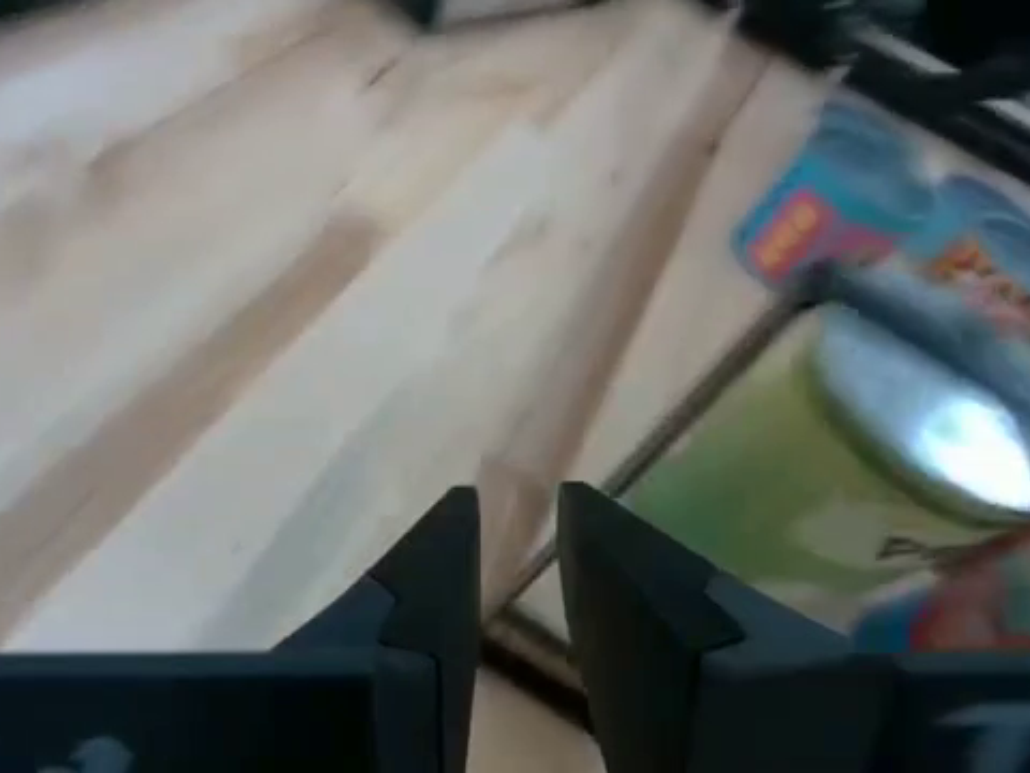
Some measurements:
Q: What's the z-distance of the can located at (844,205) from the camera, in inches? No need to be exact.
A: Approx. 12 inches.
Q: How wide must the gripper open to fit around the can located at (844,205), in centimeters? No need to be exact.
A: Approx. 6 centimeters.
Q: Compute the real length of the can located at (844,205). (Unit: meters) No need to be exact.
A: Approx. 0.09 meters.
